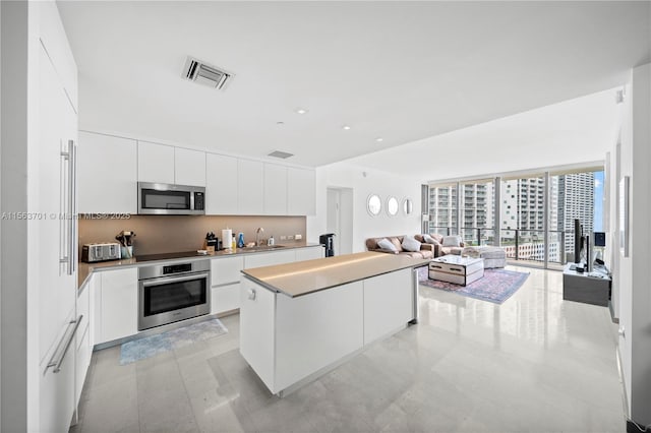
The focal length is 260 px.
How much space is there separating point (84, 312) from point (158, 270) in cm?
85

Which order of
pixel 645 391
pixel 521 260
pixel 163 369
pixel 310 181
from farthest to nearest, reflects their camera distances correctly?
pixel 521 260
pixel 310 181
pixel 163 369
pixel 645 391

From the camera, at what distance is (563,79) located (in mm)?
1853

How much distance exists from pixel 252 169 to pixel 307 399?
3228mm

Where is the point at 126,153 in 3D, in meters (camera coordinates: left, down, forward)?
(2.34, -0.74, 3.03)

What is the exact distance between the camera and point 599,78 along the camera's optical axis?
6.06 feet

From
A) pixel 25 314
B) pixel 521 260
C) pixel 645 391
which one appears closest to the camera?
pixel 25 314

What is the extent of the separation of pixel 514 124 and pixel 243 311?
4135mm

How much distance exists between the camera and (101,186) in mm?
2879

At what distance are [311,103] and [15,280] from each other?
2.07 m

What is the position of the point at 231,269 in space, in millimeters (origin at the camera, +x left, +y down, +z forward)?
(1289, 732, 3535)

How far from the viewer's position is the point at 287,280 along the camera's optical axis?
2156 millimetres

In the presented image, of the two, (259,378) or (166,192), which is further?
(166,192)

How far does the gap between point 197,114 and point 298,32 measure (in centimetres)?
154

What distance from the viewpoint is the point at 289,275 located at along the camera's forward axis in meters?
2.30

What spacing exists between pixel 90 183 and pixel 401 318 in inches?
149

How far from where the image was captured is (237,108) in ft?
7.78

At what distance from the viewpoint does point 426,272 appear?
582cm

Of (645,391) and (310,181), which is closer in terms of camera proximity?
(645,391)

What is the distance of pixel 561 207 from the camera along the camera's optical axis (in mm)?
6742

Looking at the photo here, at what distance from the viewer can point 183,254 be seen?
11.3 feet

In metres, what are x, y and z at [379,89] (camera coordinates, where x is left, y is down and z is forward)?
(-0.43, -1.00, 2.04)

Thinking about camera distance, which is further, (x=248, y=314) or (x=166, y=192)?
(x=166, y=192)
